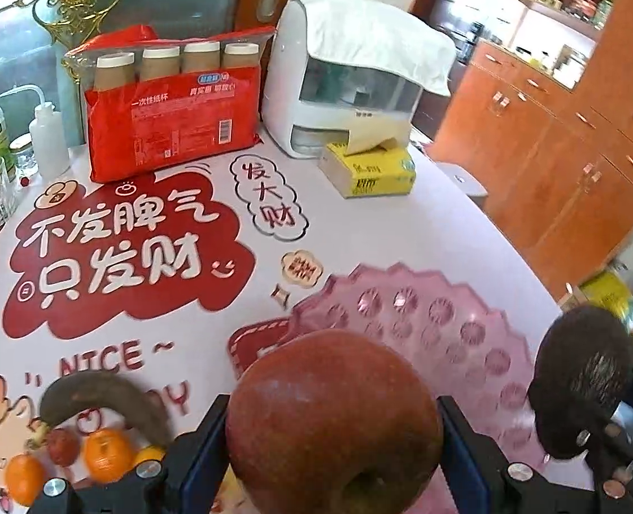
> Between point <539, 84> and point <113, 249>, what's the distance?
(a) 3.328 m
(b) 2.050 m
b
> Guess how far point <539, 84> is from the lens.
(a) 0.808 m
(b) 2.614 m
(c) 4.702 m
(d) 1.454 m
d
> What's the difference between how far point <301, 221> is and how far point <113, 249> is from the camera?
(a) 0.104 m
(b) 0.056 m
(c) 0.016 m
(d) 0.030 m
a
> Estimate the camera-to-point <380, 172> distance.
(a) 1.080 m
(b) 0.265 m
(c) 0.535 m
c
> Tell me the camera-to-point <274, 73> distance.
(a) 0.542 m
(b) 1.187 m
a
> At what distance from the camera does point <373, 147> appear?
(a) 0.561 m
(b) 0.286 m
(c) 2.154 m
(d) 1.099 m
a
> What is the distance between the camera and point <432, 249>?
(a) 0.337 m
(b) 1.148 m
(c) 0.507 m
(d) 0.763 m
c
